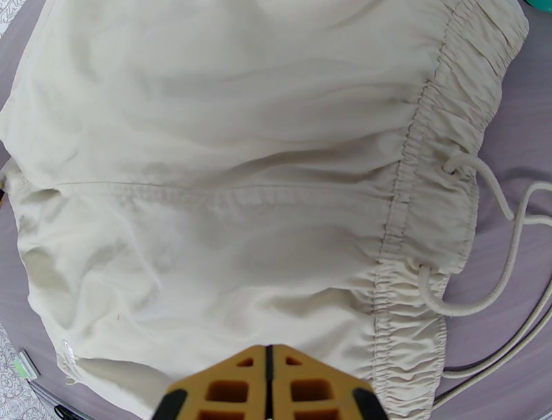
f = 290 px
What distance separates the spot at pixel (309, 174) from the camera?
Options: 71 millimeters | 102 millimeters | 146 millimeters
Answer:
146 millimeters
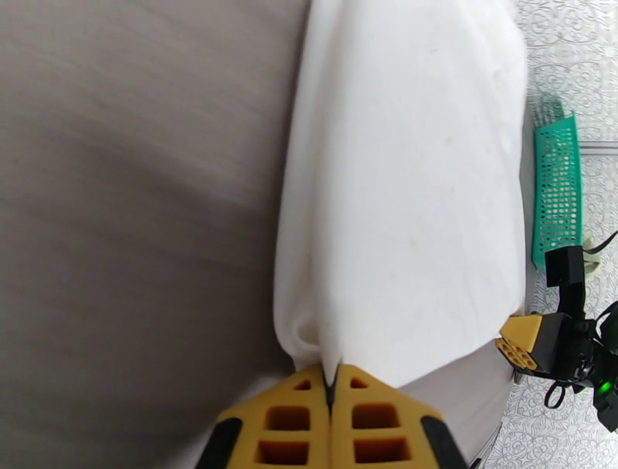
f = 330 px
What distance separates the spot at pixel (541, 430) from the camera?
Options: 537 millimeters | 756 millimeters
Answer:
537 millimeters
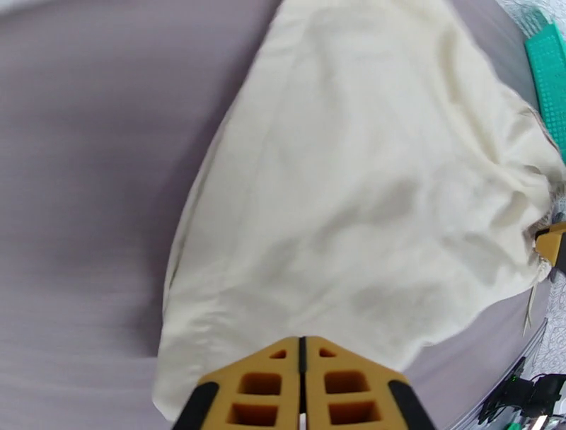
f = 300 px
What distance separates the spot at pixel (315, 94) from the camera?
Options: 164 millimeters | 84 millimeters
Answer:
164 millimeters
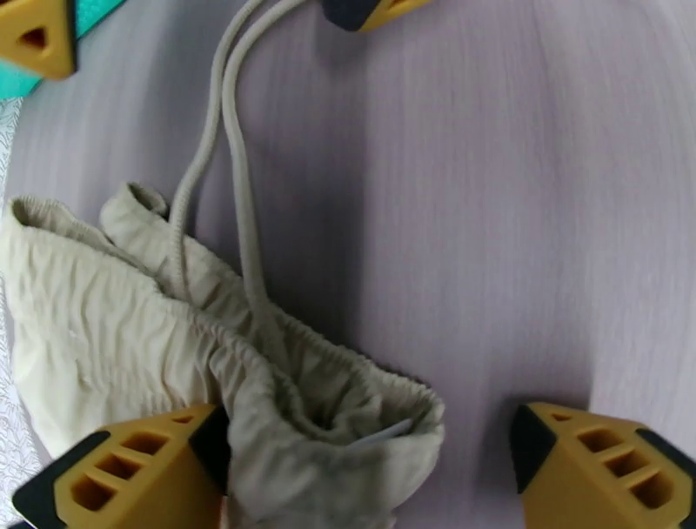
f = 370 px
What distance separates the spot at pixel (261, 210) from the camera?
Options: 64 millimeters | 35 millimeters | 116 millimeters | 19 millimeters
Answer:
116 millimeters
